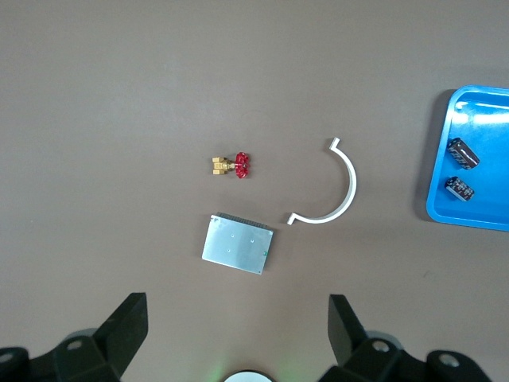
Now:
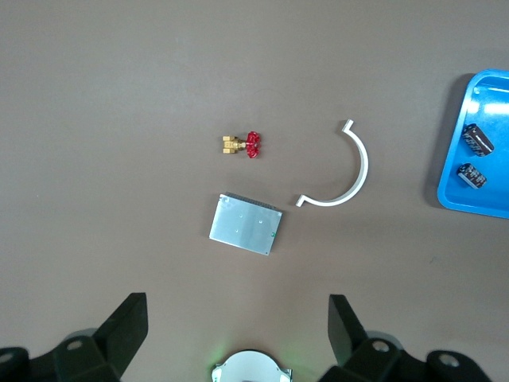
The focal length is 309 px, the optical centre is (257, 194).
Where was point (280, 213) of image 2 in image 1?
[271, 232]
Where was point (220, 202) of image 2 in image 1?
[212, 223]
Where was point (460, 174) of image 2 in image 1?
[447, 187]
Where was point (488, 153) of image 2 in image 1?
[474, 166]
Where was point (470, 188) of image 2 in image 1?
[458, 200]
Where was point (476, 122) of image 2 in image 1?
[460, 135]
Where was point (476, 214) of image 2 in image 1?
[467, 226]
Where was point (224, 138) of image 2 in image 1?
[214, 159]
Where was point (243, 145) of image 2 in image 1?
[232, 166]
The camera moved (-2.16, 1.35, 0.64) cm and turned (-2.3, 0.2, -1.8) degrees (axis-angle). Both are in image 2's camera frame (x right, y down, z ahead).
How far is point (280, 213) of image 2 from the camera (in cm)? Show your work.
In image 1: (271, 232)
Lens distortion: small
Corrected for the turn = (271, 232) rotated by (2.3, -0.2, 1.8) degrees = (269, 220)
Shift in x = 269 - 280 = -11 px
Pixels from centre = 269 - 257 = 12 px
Depth = (focal length * move right - pixels from centre * move ahead) / shift = (309 * (-2.16) - 12 * 0.64) / (-11) = (-667.44 - 7.68) / (-11) = -675.12 / (-11) = 61.4 cm
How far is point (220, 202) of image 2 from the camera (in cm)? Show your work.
In image 1: (212, 223)
Lens distortion: small
Corrected for the turn = (212, 223) rotated by (2.3, -0.2, 1.8) degrees = (210, 209)
Shift in x = 210 - 220 = -10 px
Pixels from centre = 210 - 257 = -47 px
Depth = (focal length * move right - pixels from centre * move ahead) / shift = (309 * (-2.16) - (-47) * 0.64) / (-10) = (-667.44 - (-30.08)) / (-10) = -637.36 / (-10) = 63.7 cm
